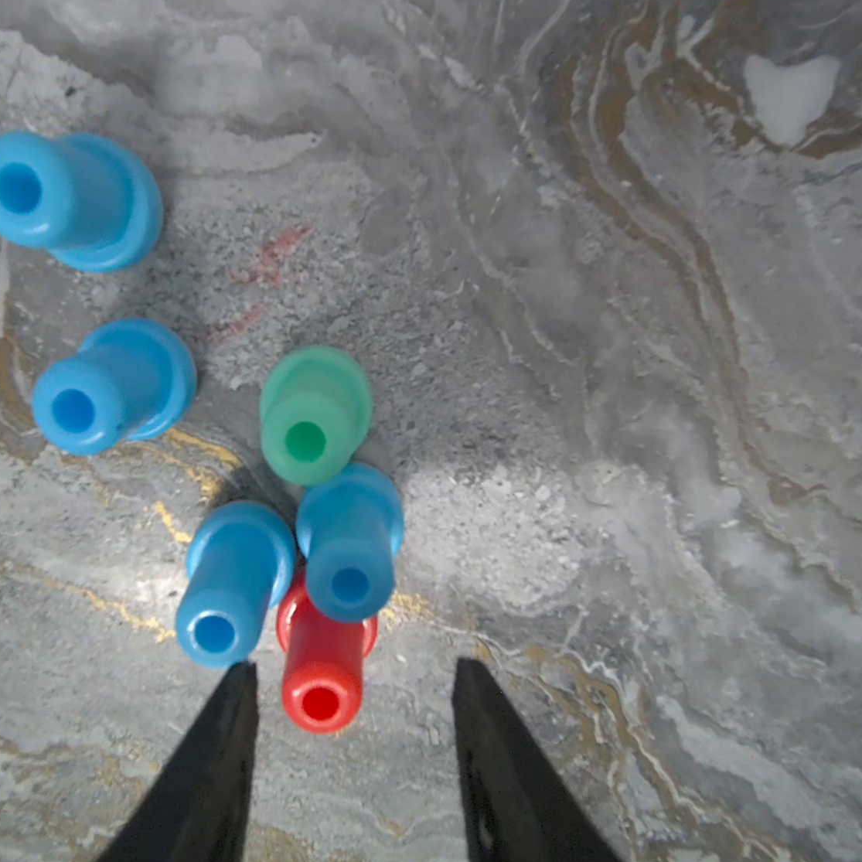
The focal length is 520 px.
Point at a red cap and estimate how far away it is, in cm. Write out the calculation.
Pixel: (325, 647)
Endpoints: (280, 645), (362, 664)
Size in the image = √((362 - 280)² + (664 - 645)²) = 84 px
True size ≈ 1.9 cm
Distance from the camera = focal length · true size / size in the image = 520 · 1.9 / 84 = 11.8 cm
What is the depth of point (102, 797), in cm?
15.6
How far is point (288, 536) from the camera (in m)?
0.129
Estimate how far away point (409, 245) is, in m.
0.125
